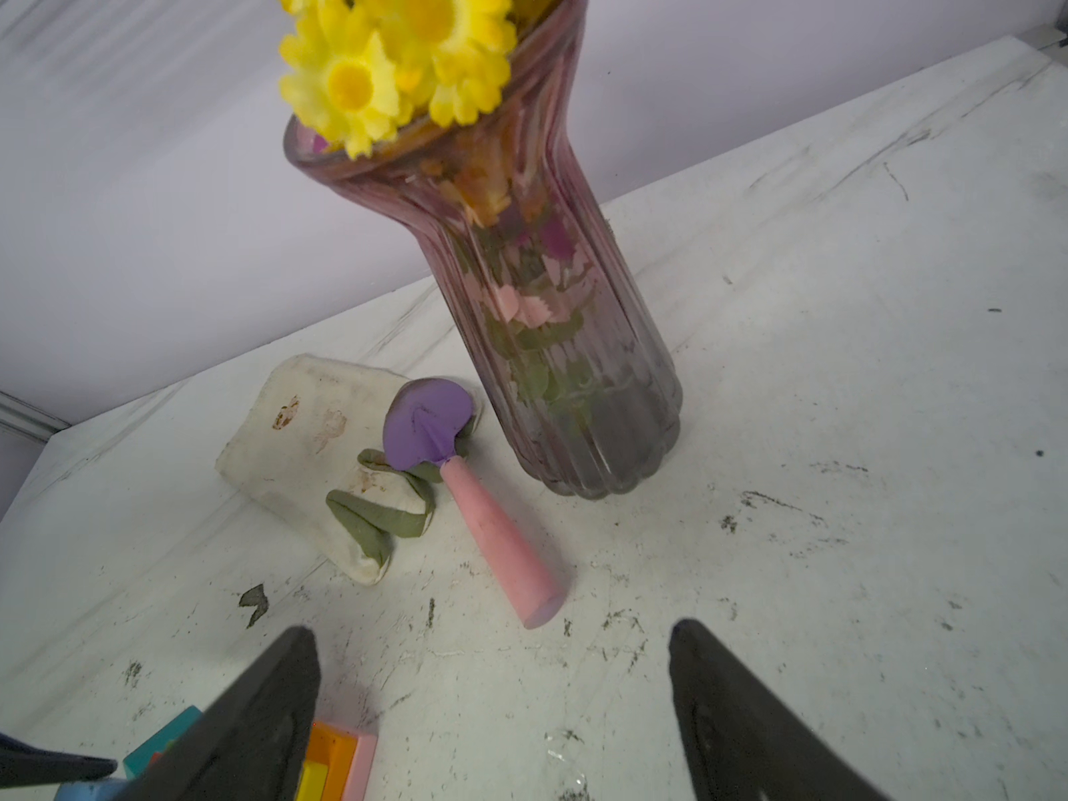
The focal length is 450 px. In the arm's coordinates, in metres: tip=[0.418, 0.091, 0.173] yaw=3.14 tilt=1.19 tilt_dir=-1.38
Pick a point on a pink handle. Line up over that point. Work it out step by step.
Pink handle: at (532, 591)
Going straight down, the gripper lands at: (635, 711)
Gap right in the picture ≈ -0.036 m
Gap up in the picture ≈ 0.047 m
Picture right, in the arm's axes = (cos(yaw), sin(yaw)) = (cos(3.14), sin(3.14)) = (-1.000, 0.002)
Picture up, in the arm's axes = (-sin(yaw), cos(yaw)) = (-0.002, -1.000)
Move = gap right * picture right + gap up * picture up = -0.036 * (-1.000, 0.002) + 0.047 * (-0.002, -1.000) = (0.036, -0.047) m
New position = tip + move = (0.418, 0.091) + (0.036, -0.047) = (0.454, 0.044) m
Distance to move = sqrt(0.036^2 + (-0.047)^2) = 0.059 m
Lined up to begin with (within 0.02 m)? 0.059 >= 0.02, so no
